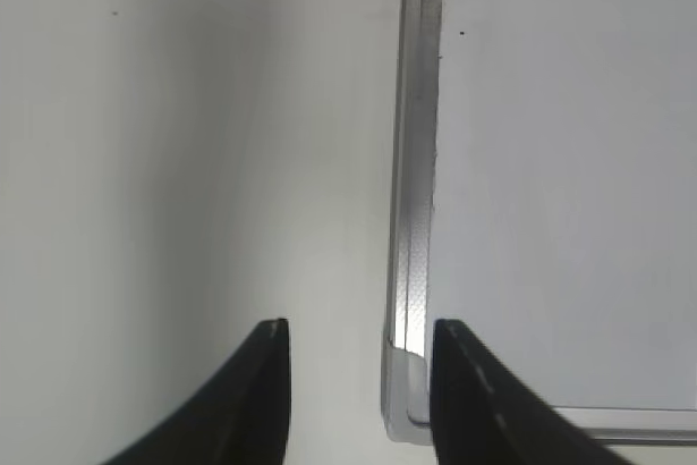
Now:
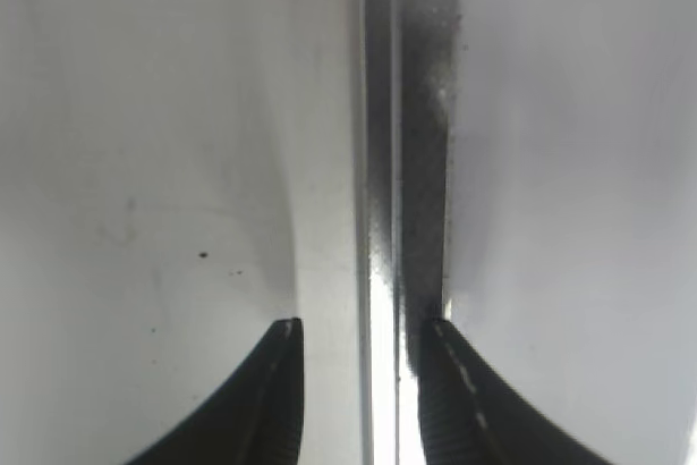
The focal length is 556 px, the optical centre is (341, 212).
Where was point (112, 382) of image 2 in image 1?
[282, 16]
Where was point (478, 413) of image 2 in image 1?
on the gripper
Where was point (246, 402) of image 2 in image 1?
on the gripper
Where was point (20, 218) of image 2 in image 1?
out of view
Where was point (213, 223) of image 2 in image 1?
out of view
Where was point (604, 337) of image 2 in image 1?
[506, 2]
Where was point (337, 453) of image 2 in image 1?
[384, 67]
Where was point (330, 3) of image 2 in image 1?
out of view
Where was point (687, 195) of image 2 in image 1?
out of view
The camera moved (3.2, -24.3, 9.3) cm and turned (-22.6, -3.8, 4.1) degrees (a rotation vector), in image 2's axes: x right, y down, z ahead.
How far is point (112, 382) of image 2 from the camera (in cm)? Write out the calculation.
Same point in image 1: (282, 16)
Lens distortion: small
With the camera's turn undone = (282, 16) rotated by (22.6, 3.8, -4.1) degrees = (282, -281)
Shift in y = -281 - 382 = -663 px
Pixels from centre = -281 - 212 = -493 px
Depth = (focal length · move down - pixels from centre · move ahead) / shift = (556 · (-24.3) - (-493) · 9.3) / (-663) = (-13510.8 - (-4584.9)) / (-663) = -8925.9 / (-663) = 13.5 cm
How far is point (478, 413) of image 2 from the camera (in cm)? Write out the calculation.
Same point in image 1: it moves with the camera, so can't triangulate
Depth by eye ≈ 8.1 cm
